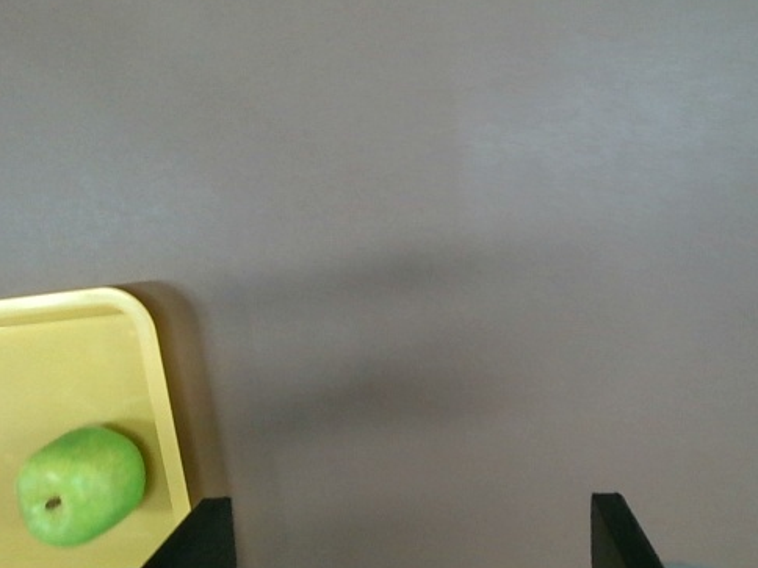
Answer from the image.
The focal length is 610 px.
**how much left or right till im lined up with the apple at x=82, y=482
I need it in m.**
About 0.243 m to the left, I think.

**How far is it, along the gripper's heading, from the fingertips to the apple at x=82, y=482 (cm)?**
24.3 cm along the approach axis.

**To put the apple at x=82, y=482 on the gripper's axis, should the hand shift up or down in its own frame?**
You'd move down.

